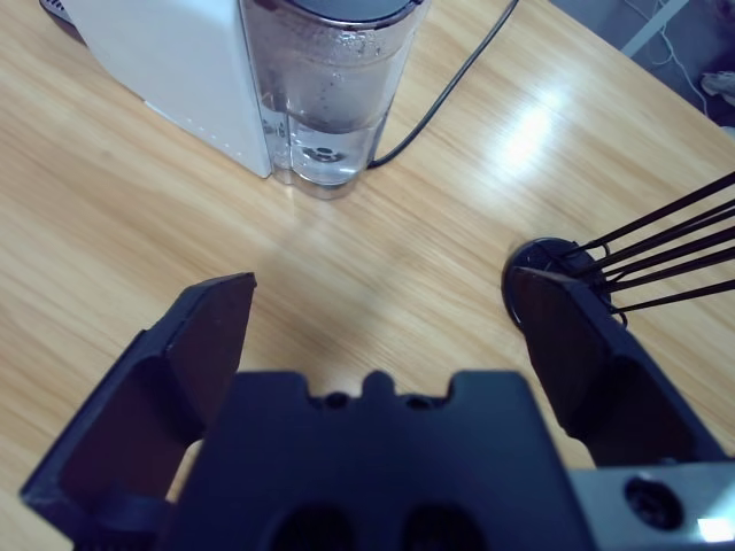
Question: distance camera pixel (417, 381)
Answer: 288 millimeters

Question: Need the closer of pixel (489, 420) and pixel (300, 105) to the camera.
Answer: pixel (489, 420)

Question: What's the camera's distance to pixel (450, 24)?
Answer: 384 millimeters

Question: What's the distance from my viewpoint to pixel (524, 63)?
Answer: 392 millimeters

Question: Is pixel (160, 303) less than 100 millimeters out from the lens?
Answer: no

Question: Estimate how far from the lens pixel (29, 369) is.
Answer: 237 millimeters

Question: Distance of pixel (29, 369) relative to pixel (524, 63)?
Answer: 550 millimeters

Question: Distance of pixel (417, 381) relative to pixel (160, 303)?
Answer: 214 millimeters

